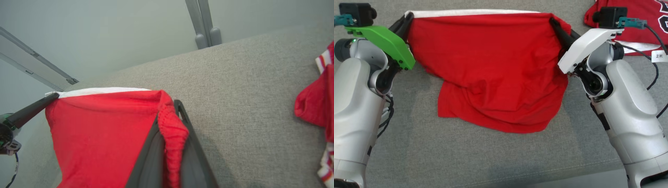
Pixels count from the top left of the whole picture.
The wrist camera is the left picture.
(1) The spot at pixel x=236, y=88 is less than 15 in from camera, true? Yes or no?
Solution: yes
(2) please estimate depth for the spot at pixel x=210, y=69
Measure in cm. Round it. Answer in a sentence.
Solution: From the lens, the spot at pixel x=210, y=69 is about 22 cm away.
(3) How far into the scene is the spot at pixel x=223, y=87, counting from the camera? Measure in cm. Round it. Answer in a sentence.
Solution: The range from the camera to the spot at pixel x=223, y=87 is 19 cm.
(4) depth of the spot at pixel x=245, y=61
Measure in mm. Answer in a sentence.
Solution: Measured from the camera, the spot at pixel x=245, y=61 is 204 mm away.
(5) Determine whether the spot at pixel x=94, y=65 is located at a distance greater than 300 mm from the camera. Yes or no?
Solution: yes
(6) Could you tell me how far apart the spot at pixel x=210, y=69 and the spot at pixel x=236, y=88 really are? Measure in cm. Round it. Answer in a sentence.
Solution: The distance separating the spot at pixel x=210, y=69 and the spot at pixel x=236, y=88 is roughly 6 cm.
